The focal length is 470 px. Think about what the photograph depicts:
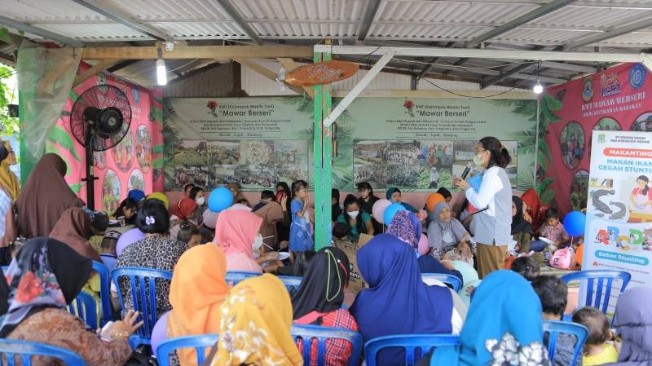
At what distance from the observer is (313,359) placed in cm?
191

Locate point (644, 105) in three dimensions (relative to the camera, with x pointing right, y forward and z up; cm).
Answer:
(376, 552, 91)

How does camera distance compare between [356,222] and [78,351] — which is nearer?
[78,351]

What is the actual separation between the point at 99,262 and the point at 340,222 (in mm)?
3453

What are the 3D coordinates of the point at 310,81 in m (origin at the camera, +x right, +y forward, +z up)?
(-0.14, 4.23, 0.91)

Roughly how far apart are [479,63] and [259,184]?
4.05m

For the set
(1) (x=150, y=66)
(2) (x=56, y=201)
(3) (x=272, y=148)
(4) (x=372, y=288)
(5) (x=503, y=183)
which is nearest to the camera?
(4) (x=372, y=288)

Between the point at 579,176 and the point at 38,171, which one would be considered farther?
the point at 579,176

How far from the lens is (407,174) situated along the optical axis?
26.6 ft

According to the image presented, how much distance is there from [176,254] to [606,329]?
7.69 ft

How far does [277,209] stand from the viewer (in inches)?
213

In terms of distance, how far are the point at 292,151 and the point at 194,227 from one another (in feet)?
14.4

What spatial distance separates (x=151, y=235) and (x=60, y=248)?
0.98 meters

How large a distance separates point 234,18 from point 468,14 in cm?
182

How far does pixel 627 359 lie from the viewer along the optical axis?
1.95 meters

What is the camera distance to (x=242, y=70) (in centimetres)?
795

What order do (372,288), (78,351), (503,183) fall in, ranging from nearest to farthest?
(78,351) < (372,288) < (503,183)

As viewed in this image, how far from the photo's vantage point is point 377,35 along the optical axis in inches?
166

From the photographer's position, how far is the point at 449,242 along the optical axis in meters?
5.06

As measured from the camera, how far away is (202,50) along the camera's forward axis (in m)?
4.52

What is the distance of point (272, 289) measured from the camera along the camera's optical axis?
163 cm

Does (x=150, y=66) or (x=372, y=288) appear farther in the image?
(x=150, y=66)

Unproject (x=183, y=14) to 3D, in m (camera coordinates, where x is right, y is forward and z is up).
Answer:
(-1.12, 3.68, 1.33)
